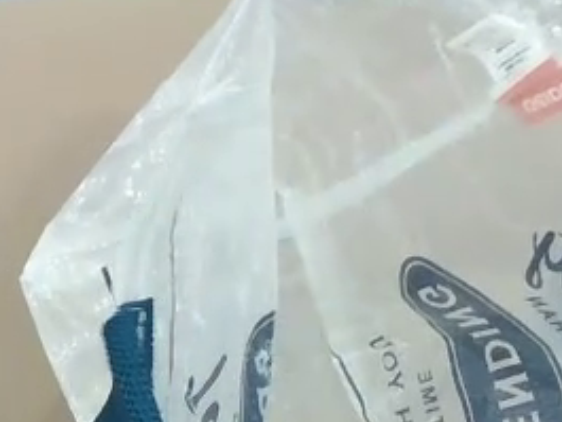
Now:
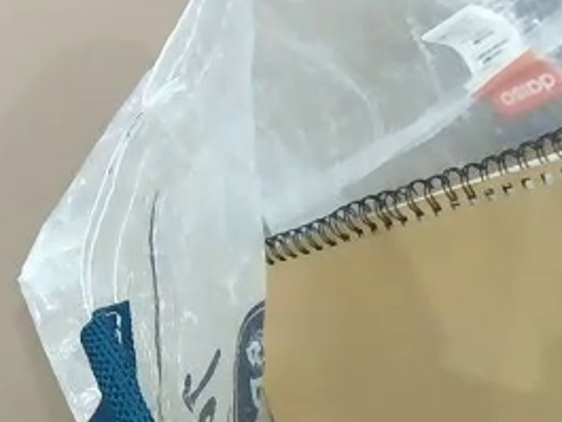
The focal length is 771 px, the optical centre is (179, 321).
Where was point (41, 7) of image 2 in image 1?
[47, 122]
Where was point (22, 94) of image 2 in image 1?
[33, 198]
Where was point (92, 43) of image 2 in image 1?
[91, 152]
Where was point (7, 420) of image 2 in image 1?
out of view
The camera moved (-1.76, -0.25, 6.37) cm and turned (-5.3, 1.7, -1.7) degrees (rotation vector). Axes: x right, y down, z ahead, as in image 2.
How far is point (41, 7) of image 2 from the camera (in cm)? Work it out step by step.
In image 1: (47, 122)
Lens distortion: too large to triangulate
Depth ≈ 36.5 cm
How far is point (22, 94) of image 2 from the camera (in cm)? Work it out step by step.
In image 1: (33, 198)
Lens distortion: too large to triangulate
Depth ≈ 36.2 cm
